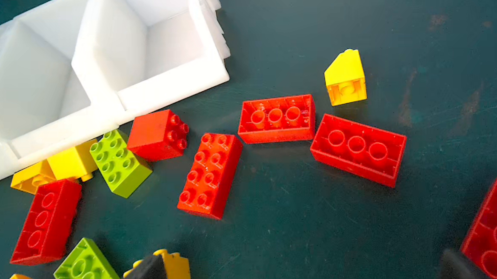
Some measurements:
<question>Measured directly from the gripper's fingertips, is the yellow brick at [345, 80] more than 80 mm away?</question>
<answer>yes</answer>
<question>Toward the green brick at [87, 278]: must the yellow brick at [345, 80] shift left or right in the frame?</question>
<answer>left</answer>
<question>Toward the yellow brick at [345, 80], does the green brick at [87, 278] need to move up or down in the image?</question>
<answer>up</answer>
